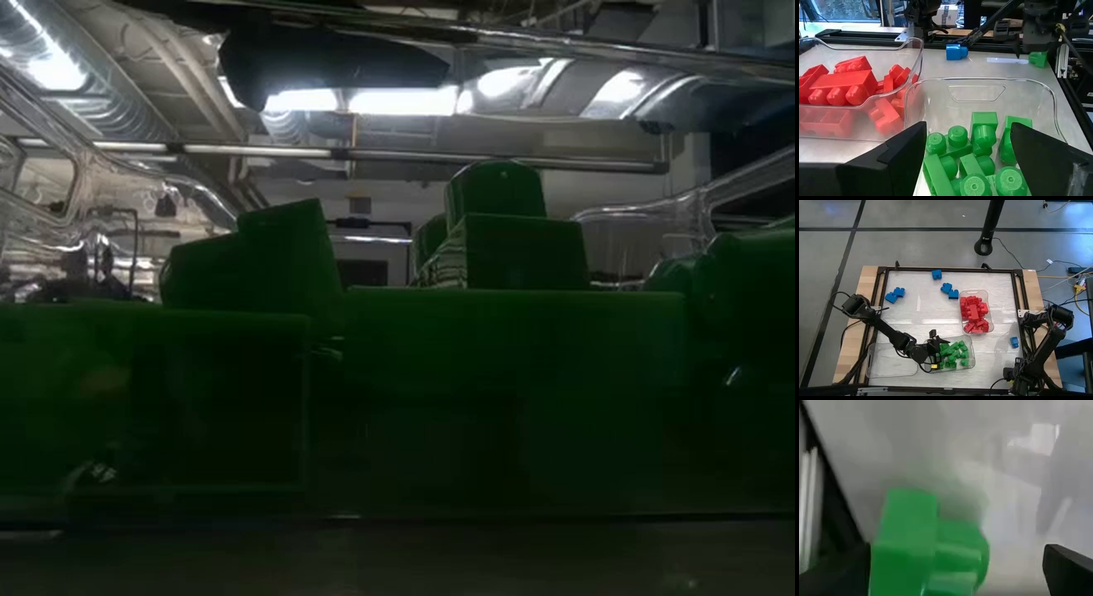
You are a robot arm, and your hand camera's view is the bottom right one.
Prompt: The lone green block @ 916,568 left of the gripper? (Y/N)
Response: Y.

